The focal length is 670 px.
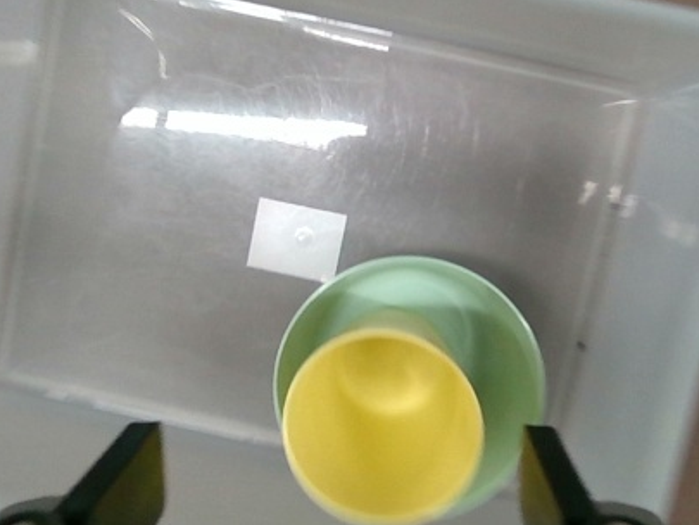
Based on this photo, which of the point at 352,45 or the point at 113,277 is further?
the point at 113,277

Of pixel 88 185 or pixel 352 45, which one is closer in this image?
pixel 352 45

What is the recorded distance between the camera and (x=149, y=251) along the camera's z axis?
35.1 centimetres

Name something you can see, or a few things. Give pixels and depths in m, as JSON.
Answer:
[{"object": "cup", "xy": [382, 425], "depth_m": 0.326}]

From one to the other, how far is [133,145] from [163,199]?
31 mm

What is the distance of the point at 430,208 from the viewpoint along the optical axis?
335mm

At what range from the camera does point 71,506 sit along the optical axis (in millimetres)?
123

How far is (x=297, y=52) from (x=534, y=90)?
0.119m

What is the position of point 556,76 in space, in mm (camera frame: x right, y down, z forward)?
(102, -92, 319)

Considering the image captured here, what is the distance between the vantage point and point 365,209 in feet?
1.111

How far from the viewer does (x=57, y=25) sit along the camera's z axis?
0.336 m

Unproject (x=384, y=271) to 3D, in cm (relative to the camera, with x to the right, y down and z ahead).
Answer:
(1.6, 0.4, 31.4)

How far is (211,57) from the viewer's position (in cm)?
33.3

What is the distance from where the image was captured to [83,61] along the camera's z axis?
33.8 centimetres

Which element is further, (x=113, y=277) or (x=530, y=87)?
(x=113, y=277)

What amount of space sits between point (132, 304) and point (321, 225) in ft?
0.355

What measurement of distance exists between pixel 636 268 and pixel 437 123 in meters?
0.117

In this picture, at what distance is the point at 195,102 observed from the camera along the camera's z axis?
337 mm
